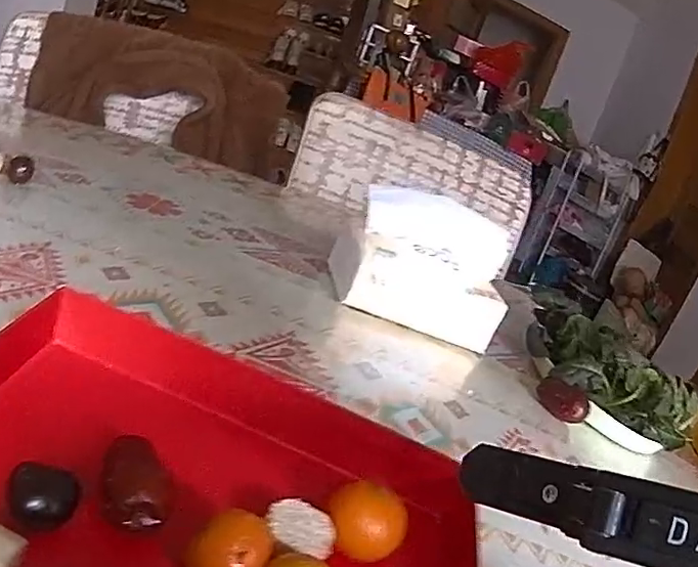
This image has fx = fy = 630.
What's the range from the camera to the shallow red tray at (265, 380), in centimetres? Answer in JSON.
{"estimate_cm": 30.5}
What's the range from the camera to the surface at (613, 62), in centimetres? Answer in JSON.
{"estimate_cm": 468.6}
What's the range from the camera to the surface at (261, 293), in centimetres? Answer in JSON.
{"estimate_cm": 48.1}
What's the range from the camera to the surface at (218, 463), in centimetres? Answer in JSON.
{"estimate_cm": 28.2}
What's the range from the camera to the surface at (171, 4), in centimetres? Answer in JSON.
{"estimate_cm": 358.3}
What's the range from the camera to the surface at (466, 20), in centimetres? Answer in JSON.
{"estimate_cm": 453.2}
